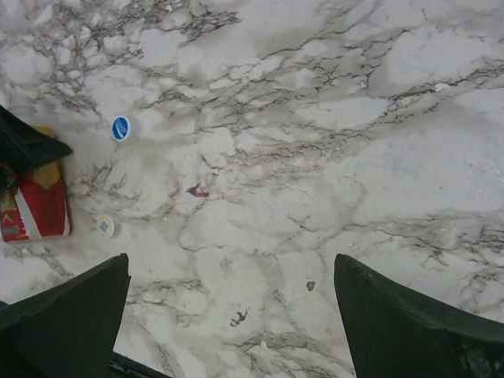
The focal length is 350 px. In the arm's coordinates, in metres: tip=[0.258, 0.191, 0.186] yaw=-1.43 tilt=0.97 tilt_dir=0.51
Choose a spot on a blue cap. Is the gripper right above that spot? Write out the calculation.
Blue cap: at (120, 128)
Going straight down, the gripper lands at: (333, 240)
Error right in the image ≈ -0.228 m
Error up in the image ≈ 0.123 m
Image right, in the arm's axes = (cos(yaw), sin(yaw)) = (cos(-1.43), sin(-1.43)) = (0.140, -0.990)
Image up, in the arm's axes = (-sin(yaw), cos(yaw)) = (0.990, 0.140)
Move = error right × image right + error up × image up = -0.228 × (0.140, -0.990) + 0.123 × (0.990, 0.140) = (0.090, 0.243) m
Target = tip + move = (0.258, 0.191) + (0.090, 0.243) = (0.348, 0.434) m
Length of the move = √(0.090² + 0.243²) = 0.259 m
Lined up (within 0.02 m)? 0.259 ≥ 0.02, so no
